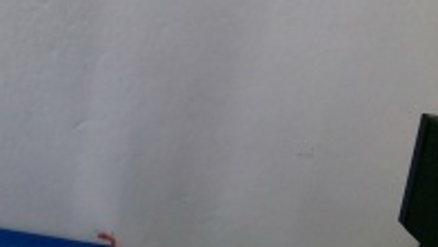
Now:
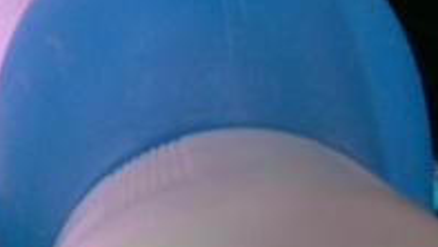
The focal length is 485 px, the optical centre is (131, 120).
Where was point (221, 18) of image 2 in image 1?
out of view
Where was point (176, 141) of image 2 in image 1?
out of view
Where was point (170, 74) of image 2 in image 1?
out of view
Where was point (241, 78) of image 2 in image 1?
out of view
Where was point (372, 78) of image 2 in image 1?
out of view
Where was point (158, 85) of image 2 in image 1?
out of view
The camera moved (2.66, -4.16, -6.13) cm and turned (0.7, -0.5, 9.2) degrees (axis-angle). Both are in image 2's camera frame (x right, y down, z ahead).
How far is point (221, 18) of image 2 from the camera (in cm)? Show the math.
In image 1: out of view, so can't triangulate
Depth by eye ≈ 8.7 cm
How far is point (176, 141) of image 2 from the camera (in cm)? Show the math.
In image 1: out of view, so can't triangulate
Depth by eye ≈ 8.0 cm
